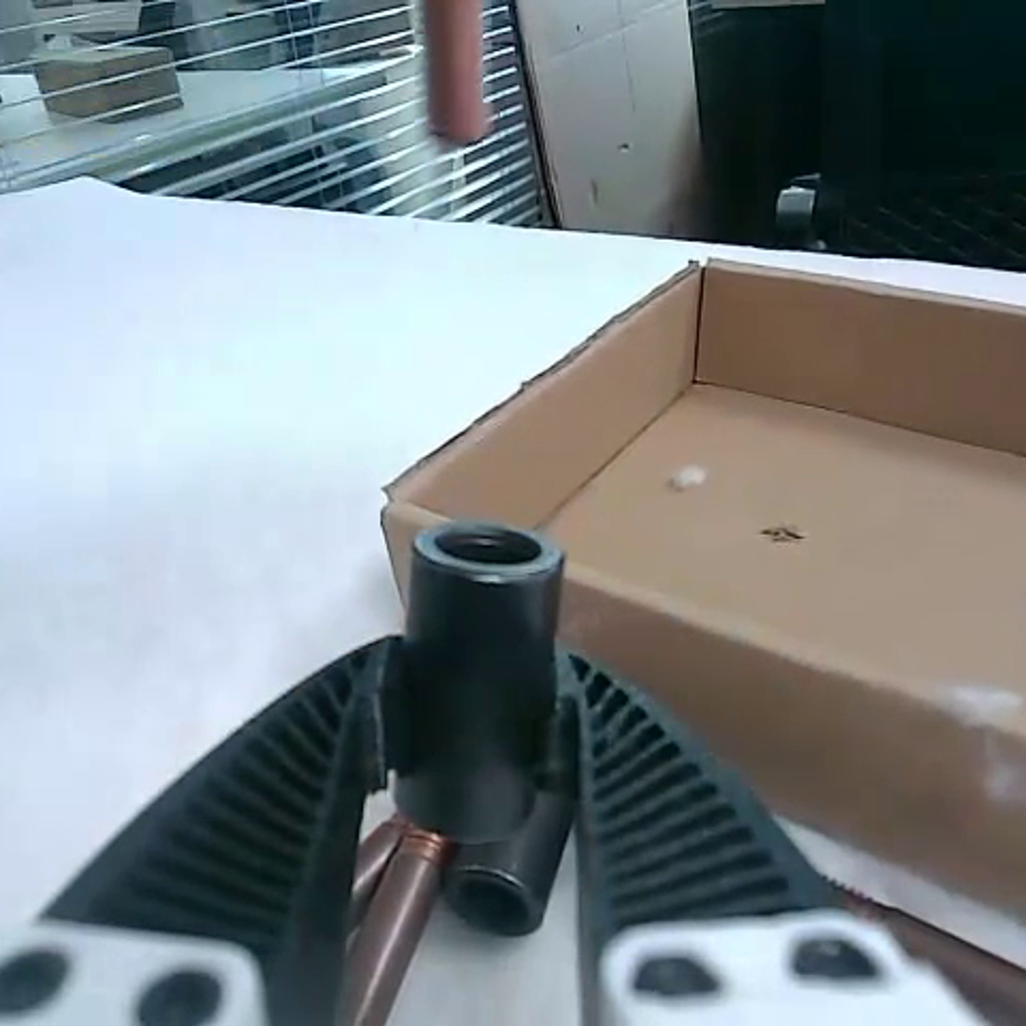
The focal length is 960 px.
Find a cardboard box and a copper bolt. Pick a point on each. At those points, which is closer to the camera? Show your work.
Cardboard box: pixel (871, 608), depth: about 23.1 cm
Copper bolt: pixel (385, 941), depth: about 17.0 cm
Depths: 17.0 < 23.1
Closer to the camera: copper bolt
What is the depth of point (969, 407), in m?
0.28
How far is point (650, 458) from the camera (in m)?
0.29
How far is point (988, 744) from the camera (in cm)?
15.5
